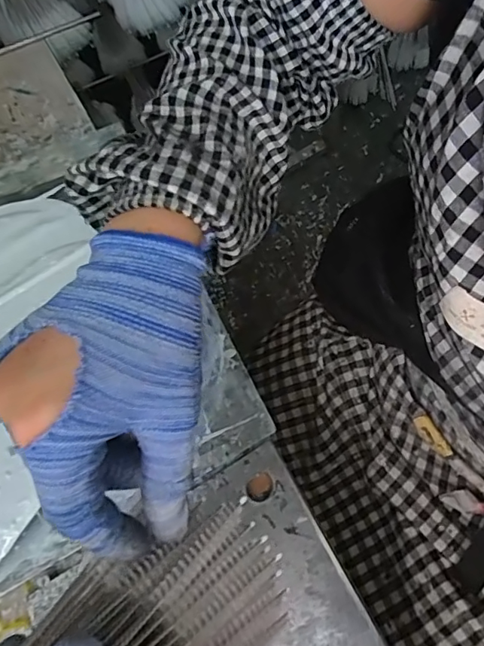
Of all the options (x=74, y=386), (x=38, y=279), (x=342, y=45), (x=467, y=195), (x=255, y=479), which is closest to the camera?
(x=74, y=386)

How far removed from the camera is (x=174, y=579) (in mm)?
241

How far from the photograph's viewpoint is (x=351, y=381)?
0.470m

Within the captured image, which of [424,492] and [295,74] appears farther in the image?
[424,492]

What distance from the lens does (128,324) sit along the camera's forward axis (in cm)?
22.0

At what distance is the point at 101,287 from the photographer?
0.230 meters

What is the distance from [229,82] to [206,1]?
6.9 cm

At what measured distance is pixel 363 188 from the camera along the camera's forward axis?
1220mm

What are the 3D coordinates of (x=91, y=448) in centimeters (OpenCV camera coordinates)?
(-5.7, 4.8, 21.5)

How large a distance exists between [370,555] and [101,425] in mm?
347

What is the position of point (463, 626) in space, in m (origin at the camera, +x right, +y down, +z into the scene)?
(0.179, 0.240, 0.406)

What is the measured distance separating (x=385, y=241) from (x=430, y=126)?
20.5 centimetres

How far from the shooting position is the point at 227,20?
0.297 m

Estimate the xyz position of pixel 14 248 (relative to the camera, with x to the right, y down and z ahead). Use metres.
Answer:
(-0.195, -0.068, 0.467)

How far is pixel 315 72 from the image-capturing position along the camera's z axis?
0.344 metres

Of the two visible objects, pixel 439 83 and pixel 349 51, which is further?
pixel 349 51

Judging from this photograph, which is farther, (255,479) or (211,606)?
(255,479)

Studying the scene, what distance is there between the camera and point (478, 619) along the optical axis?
0.403 metres

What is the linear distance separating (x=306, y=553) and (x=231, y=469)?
79 mm

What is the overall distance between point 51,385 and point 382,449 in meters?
0.319

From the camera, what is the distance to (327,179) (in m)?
1.228

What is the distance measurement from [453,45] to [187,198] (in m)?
0.152

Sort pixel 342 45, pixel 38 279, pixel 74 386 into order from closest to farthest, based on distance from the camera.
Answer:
1. pixel 74 386
2. pixel 342 45
3. pixel 38 279
